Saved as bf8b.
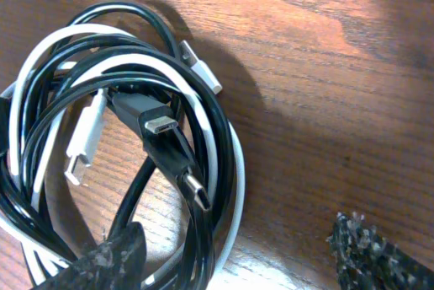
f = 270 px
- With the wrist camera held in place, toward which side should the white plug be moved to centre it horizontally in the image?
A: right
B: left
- A: right
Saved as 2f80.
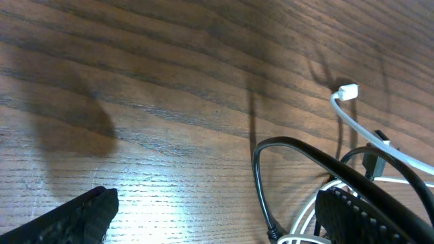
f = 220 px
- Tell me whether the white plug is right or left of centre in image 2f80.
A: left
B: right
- B: right
